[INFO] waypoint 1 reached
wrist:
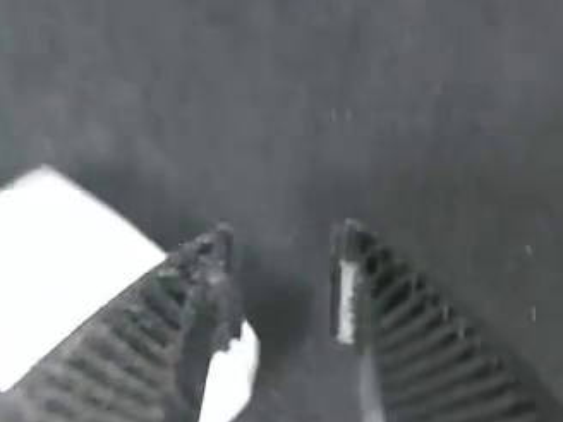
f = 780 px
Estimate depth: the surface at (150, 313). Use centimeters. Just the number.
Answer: 10.8
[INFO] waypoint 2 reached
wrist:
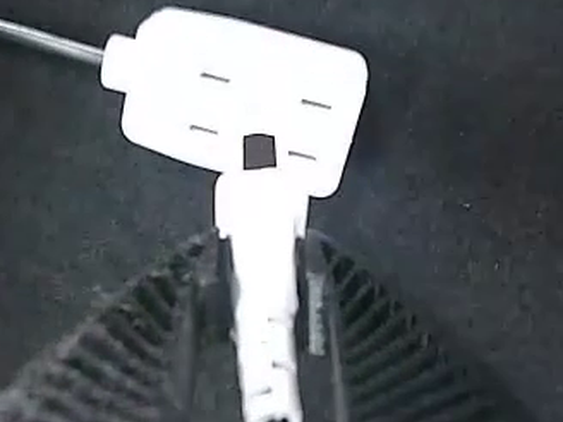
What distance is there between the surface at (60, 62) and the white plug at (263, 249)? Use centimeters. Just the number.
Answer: 8.0
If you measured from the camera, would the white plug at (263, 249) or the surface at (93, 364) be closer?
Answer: surface at (93, 364)
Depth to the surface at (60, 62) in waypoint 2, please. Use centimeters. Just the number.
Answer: 18.0
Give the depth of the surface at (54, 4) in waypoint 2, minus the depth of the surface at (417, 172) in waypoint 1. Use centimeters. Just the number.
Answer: 3.8
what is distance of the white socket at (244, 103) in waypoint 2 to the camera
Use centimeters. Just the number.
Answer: 15.8
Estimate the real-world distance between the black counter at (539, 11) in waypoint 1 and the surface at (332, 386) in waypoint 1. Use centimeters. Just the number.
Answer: 7.7
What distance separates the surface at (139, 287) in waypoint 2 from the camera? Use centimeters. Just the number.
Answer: 11.5
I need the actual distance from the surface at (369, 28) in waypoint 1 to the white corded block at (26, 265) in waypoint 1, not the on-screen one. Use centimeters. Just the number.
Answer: 7.1
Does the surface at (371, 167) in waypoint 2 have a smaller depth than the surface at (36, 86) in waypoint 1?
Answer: no
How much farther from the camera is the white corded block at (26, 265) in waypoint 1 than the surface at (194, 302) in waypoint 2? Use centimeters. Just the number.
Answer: 2.0
